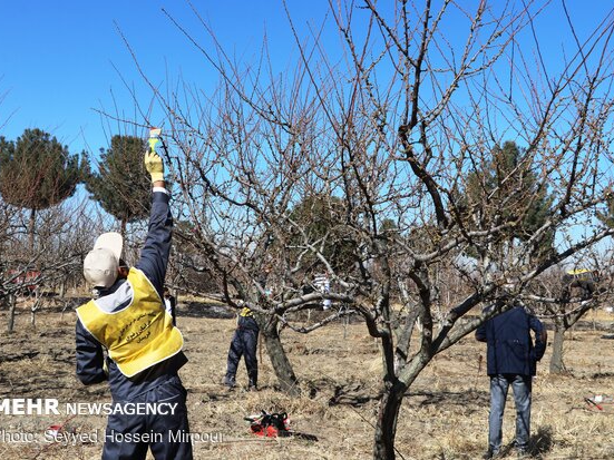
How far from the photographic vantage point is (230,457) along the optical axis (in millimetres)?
5347

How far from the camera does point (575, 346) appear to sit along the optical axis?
17.1 meters

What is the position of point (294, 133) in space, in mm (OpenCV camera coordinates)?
(-85, -674, 4509)

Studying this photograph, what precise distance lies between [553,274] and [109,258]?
577 inches

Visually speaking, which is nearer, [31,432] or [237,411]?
[31,432]

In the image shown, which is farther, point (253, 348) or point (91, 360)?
point (253, 348)

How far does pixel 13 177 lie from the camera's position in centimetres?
876

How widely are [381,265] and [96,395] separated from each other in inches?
207

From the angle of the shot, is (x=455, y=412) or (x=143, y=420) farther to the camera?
(x=455, y=412)

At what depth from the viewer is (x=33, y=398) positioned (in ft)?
25.5

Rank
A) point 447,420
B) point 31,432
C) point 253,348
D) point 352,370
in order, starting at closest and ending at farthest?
1. point 31,432
2. point 447,420
3. point 253,348
4. point 352,370

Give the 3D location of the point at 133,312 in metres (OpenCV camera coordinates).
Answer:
(-0.80, 0.38, 3.00)

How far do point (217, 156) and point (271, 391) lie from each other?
3612 millimetres

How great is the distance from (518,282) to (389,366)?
2.97 ft

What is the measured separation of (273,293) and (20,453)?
8.78ft

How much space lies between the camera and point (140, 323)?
303cm

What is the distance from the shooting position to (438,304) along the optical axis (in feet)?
15.9

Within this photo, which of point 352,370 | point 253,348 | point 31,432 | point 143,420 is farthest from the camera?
point 352,370

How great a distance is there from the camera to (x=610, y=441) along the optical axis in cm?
590

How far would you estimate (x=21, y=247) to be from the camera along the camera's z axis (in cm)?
1405

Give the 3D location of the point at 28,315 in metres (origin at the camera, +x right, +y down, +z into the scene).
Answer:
(-9.56, 2.94, 22.36)

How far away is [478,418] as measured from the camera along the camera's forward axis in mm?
7315

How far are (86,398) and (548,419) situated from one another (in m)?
5.33
